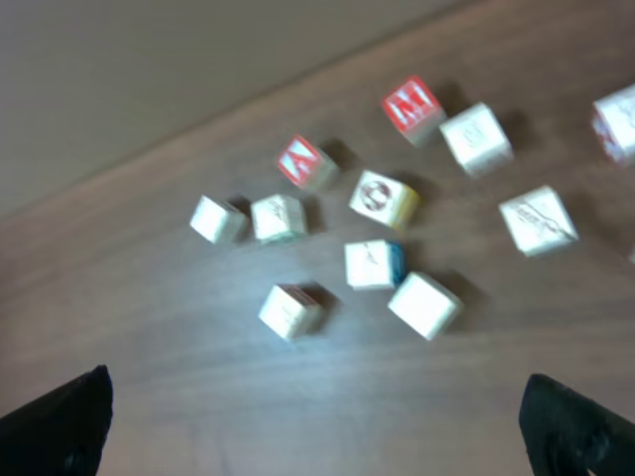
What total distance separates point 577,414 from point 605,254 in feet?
0.72

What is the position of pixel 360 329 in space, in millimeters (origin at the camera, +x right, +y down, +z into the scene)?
(32, 69, 323)

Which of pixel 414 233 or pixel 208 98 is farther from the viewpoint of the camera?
pixel 208 98

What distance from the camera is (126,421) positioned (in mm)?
435

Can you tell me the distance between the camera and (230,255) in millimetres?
391

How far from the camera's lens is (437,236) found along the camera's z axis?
0.993ft

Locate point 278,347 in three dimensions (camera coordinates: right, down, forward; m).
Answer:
(-0.032, 0.091, 0.357)

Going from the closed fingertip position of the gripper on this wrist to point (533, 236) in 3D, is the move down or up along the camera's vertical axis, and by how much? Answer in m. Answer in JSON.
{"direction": "up", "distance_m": 0.036}

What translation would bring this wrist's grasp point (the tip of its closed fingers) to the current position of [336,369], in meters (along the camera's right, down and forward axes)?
(0.015, 0.066, 0.235)

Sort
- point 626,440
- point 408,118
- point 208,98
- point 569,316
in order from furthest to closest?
point 208,98
point 408,118
point 569,316
point 626,440

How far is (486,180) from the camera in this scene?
291 millimetres

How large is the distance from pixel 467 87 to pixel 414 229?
107mm

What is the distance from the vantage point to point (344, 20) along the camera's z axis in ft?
1.05

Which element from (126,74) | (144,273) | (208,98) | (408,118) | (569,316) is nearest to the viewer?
(569,316)

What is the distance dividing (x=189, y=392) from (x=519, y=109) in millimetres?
360

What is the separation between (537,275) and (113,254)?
1.365 ft

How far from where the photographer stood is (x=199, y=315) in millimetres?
401

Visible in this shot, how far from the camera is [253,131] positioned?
39.2 centimetres

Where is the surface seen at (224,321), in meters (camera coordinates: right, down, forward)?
(-0.084, 0.076, 0.386)

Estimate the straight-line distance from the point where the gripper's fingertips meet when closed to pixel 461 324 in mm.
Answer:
219

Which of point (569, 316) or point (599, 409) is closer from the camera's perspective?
point (599, 409)

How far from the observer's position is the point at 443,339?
0.964 ft

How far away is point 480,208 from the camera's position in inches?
11.45

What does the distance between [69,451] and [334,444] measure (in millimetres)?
276

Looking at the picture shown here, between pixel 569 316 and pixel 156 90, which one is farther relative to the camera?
pixel 156 90

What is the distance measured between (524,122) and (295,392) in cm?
26.1

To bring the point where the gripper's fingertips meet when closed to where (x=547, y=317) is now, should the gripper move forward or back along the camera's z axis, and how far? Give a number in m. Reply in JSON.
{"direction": "forward", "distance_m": 0.171}
